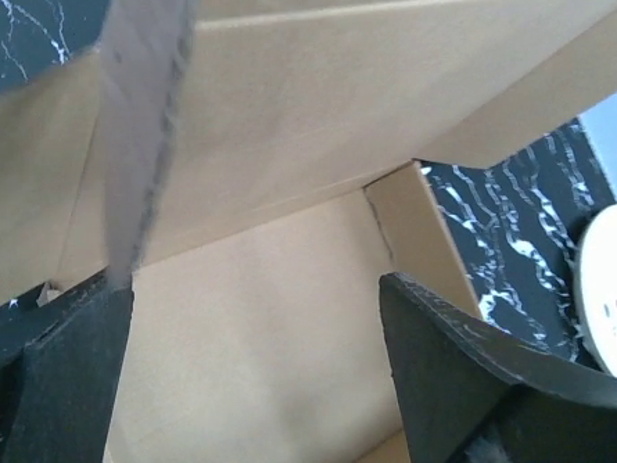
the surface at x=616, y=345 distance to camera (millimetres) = 547
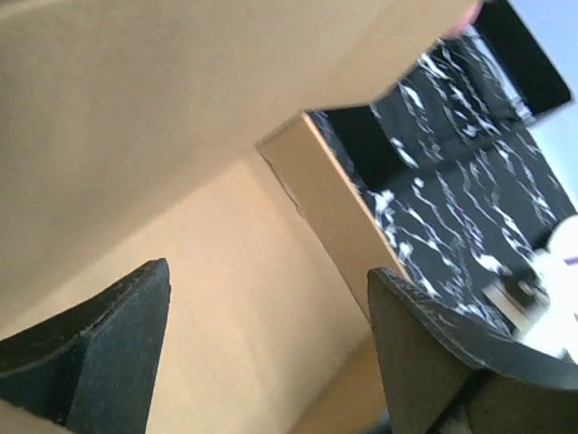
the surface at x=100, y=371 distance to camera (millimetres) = 93
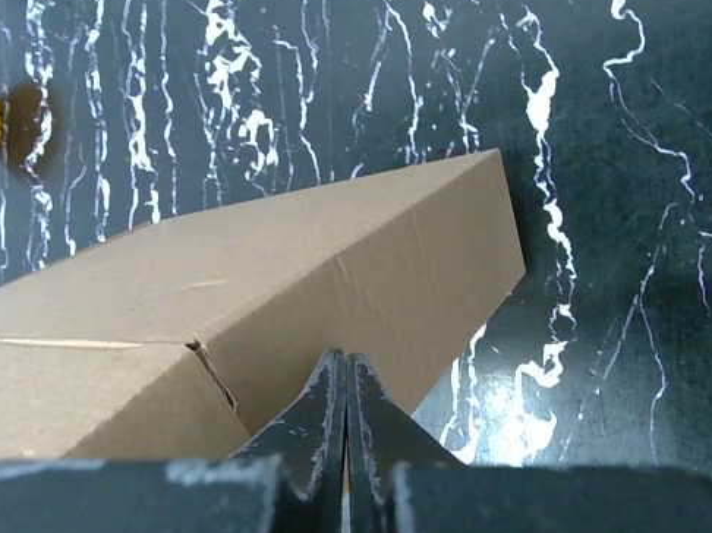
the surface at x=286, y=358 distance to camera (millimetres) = 138
